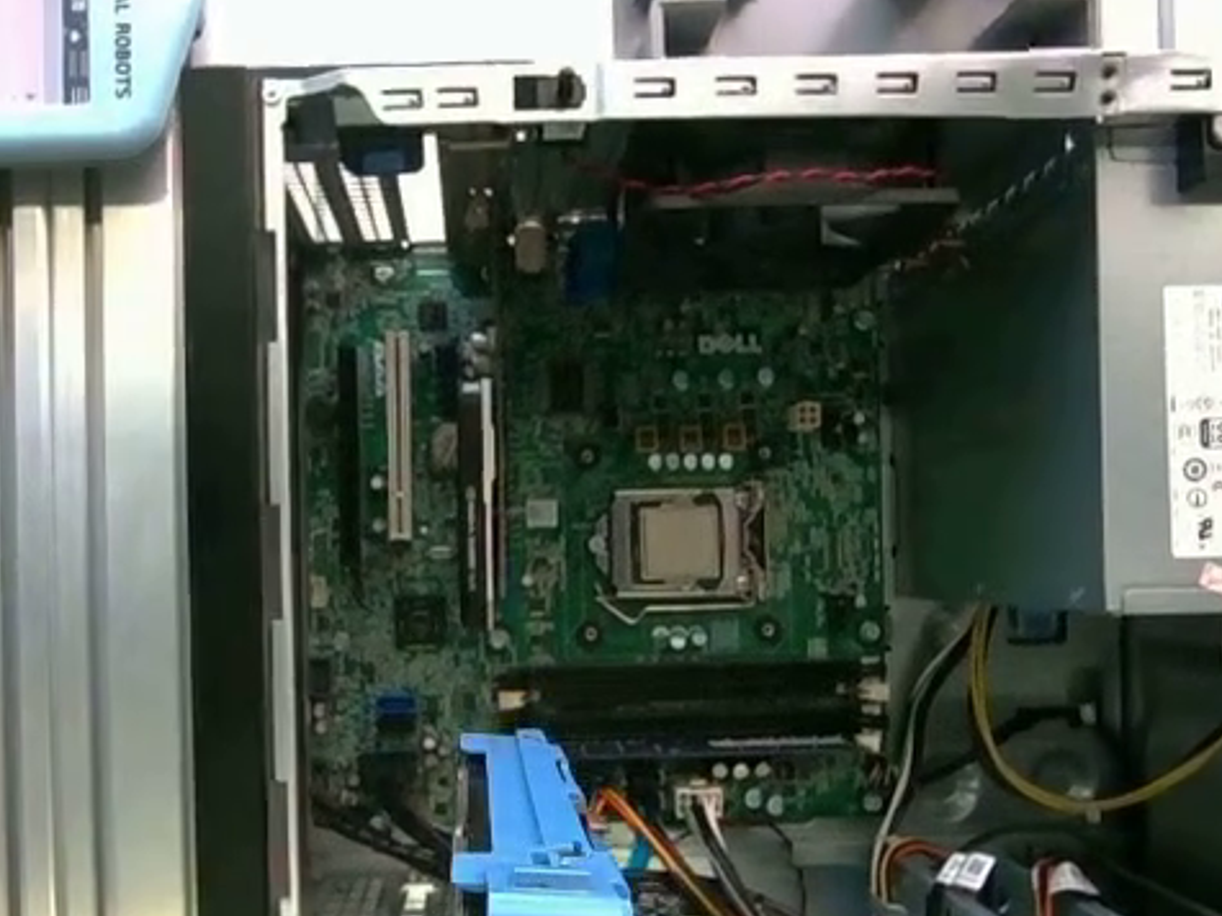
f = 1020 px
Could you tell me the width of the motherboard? Around 243 millimetres.
